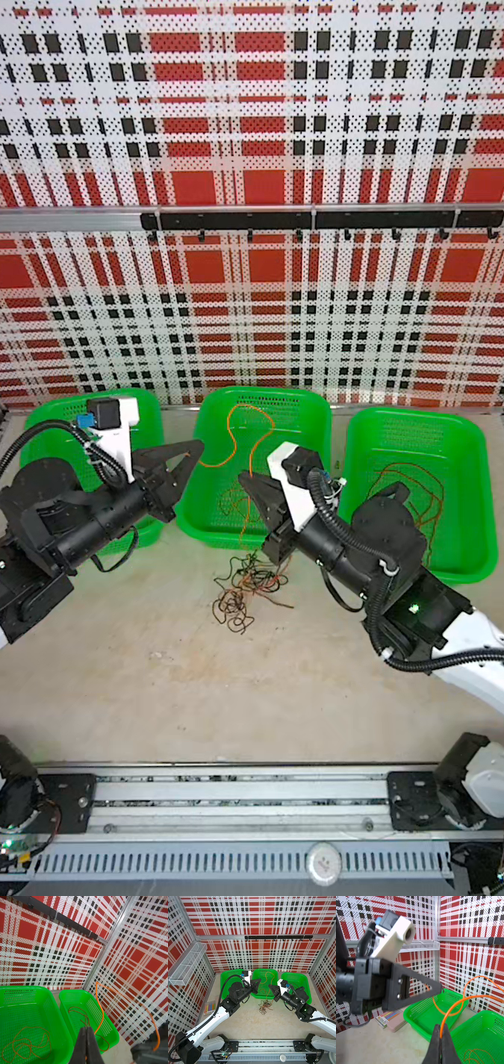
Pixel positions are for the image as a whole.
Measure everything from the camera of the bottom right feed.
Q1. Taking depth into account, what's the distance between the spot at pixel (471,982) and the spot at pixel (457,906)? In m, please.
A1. 0.48 meters

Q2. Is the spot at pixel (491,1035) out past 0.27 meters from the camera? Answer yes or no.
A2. Yes

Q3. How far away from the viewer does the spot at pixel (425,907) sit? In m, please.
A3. 0.68 meters

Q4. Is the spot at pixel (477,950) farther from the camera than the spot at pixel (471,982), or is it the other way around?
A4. The spot at pixel (471,982)

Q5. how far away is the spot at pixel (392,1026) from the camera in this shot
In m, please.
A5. 0.56 meters

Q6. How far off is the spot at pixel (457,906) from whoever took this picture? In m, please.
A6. 0.57 meters

